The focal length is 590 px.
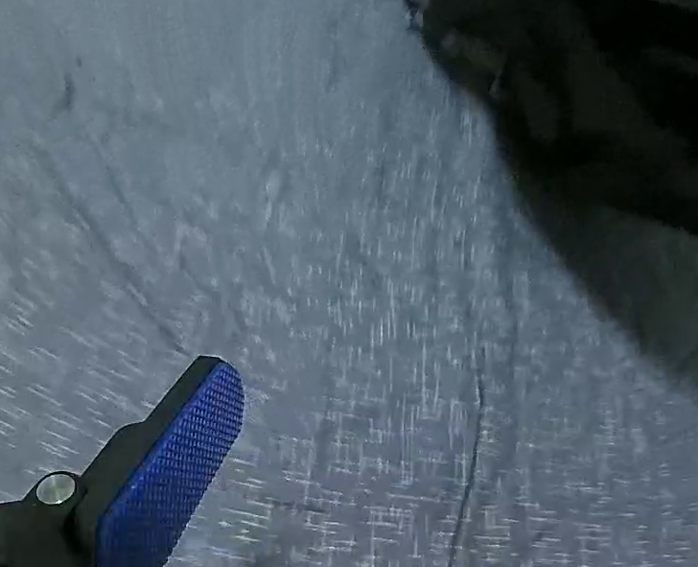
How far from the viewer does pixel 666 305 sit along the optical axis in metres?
0.449

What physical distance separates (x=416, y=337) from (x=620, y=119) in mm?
204

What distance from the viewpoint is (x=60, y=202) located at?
13.89 inches

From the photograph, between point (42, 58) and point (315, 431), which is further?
point (42, 58)

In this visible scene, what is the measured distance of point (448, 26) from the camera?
0.551 m

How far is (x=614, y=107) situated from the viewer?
36.6 centimetres

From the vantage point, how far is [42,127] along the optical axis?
38.2 centimetres

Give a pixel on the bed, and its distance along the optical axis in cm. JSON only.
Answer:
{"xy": [98, 157], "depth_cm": 38.3}

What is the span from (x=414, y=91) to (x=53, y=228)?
0.353 meters

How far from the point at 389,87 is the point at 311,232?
0.203m

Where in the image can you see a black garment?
[673,100]

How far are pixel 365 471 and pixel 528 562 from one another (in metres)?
0.107

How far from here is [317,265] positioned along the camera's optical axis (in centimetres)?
38.5

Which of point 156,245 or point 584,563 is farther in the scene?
point 156,245

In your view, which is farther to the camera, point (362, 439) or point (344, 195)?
point (344, 195)

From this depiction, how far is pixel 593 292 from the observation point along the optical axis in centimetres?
43.6

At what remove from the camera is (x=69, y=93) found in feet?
1.339

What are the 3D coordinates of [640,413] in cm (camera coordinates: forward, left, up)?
(37.5, -20.0, -10.0)

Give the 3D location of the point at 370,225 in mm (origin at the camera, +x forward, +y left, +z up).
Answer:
(419, -15, 41)
